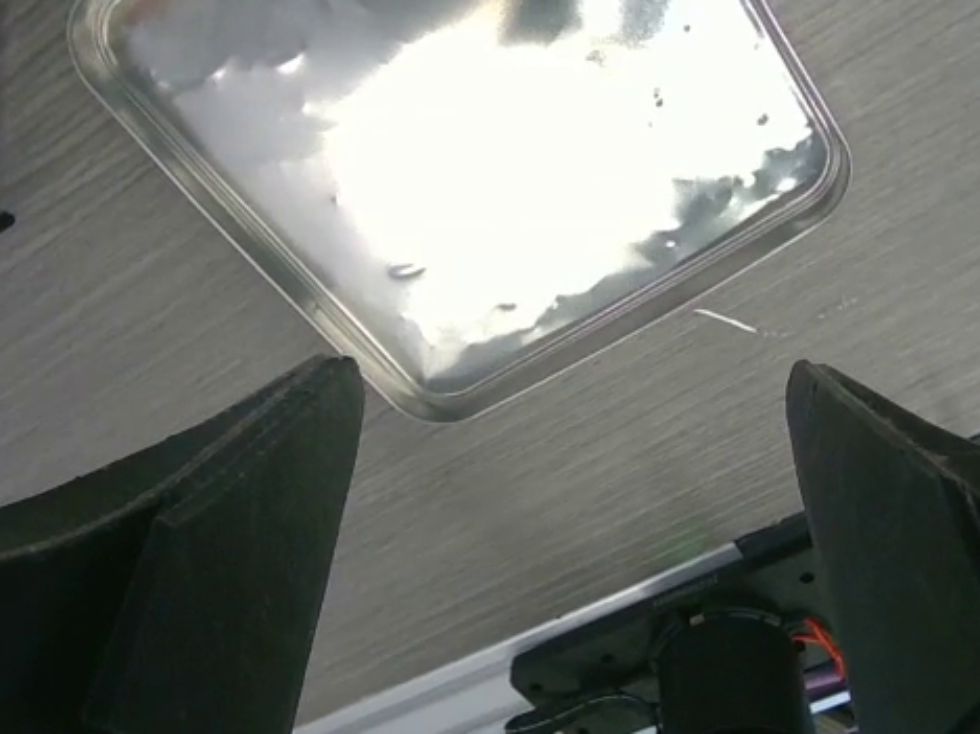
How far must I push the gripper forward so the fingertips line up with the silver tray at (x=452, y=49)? The silver tray at (x=452, y=49): 5.2in.
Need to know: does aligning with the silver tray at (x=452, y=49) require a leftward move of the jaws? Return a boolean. true
